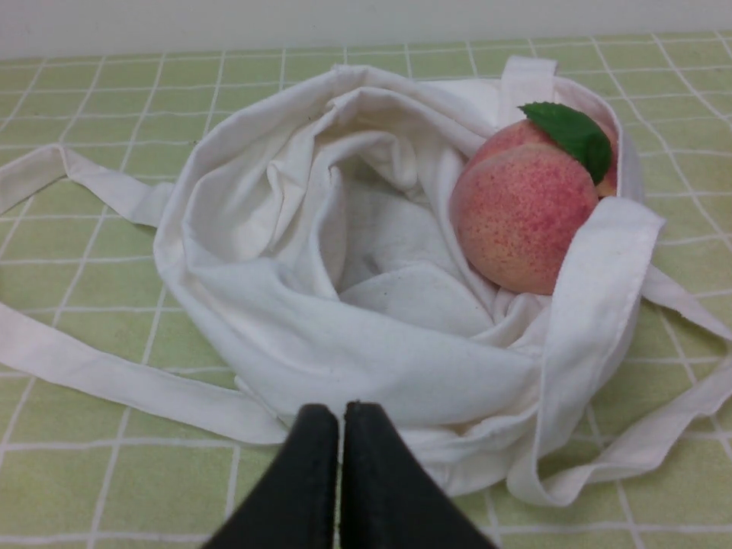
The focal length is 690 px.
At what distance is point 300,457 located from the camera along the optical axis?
9.3 cm

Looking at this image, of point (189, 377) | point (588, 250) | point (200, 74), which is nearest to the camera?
point (588, 250)

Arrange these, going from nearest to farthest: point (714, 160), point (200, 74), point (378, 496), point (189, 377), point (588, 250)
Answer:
point (378, 496) → point (588, 250) → point (189, 377) → point (714, 160) → point (200, 74)

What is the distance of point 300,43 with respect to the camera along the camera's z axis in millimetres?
558

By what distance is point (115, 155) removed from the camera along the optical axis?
0.443 meters

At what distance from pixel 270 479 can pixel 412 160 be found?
11.49 inches

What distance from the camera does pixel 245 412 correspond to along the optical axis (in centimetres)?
28.2

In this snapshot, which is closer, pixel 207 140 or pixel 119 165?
pixel 207 140

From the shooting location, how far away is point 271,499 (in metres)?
0.083

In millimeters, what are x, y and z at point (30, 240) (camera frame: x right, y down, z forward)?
(-187, -19, 375)

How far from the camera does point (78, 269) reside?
1.167 feet

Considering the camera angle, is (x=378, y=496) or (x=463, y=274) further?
(x=463, y=274)

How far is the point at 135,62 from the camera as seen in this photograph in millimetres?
547

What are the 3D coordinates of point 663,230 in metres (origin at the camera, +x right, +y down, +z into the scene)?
(0.156, -0.023, 0.373)

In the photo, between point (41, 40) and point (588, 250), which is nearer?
point (588, 250)

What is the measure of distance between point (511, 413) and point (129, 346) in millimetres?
175

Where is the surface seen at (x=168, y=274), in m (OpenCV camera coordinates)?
(-0.080, 0.000, 0.276)

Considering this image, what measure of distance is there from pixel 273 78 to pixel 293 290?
1.070ft

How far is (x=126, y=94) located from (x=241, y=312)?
1.065 ft

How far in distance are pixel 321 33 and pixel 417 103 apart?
0.254 m

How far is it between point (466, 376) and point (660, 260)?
17.2 cm

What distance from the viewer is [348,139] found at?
1.102ft

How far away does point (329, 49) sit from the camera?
1.827ft
